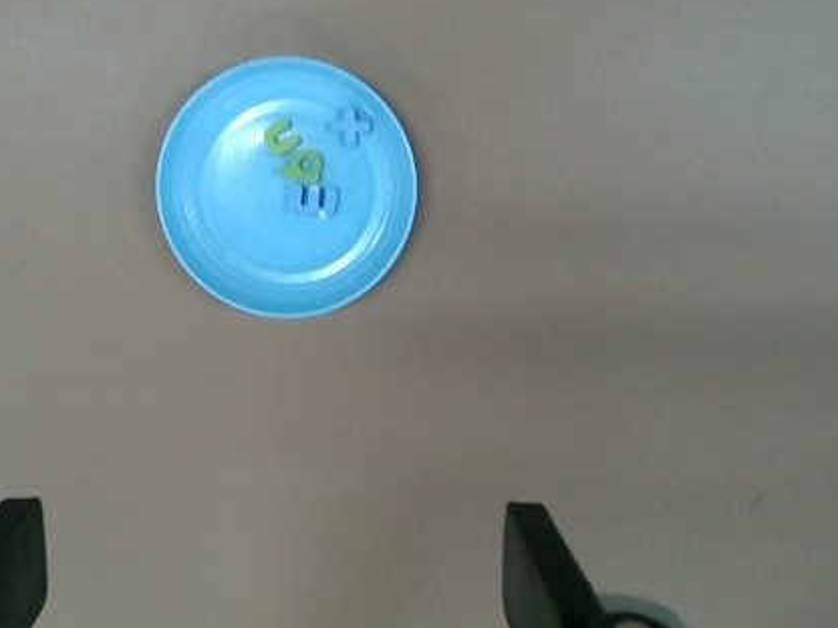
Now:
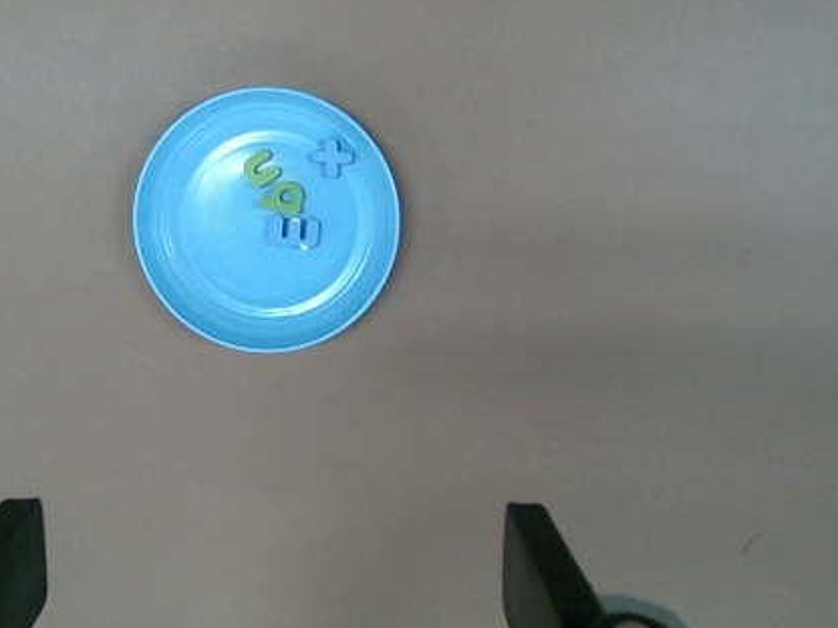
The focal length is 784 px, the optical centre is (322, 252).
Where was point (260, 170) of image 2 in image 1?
[280, 138]
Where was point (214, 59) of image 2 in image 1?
[234, 30]
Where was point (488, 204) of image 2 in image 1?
[503, 172]
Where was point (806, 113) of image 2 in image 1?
[818, 81]
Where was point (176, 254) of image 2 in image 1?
[198, 222]
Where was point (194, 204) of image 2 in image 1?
[215, 172]
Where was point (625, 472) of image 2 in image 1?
[635, 433]
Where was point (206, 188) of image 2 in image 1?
[227, 156]
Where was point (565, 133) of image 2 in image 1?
[579, 102]
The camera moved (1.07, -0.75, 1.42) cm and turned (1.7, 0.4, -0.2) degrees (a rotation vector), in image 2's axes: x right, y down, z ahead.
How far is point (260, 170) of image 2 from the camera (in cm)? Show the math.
In image 1: (280, 138)
Lens distortion: small
Corrected for the turn = (280, 138) rotated by (-1.7, -0.4, 0.2) degrees = (275, 161)
Shift in x = 275 - 260 = 15 px
Pixels from centre = 275 - 322 = -47 px
Depth = (focal length * move right - pixels from centre * move ahead) / shift = (784 * 1.07 - (-47) * 1.42) / 15 = (838.88 - (-66.74)) / 15 = 905.62 / 15 = 60.4 cm
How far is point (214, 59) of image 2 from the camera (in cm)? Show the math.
In image 1: (234, 30)
Lens distortion: small
Corrected for the turn = (234, 30) rotated by (-1.7, -0.4, 0.2) degrees = (230, 54)
Shift in x = 230 - 214 = 16 px
Pixels from centre = 230 - 322 = -92 px
Depth = (focal length * move right - pixels from centre * move ahead) / shift = (784 * 1.07 - (-92) * 1.42) / 16 = (838.88 - (-130.64)) / 16 = 969.52 / 16 = 60.6 cm
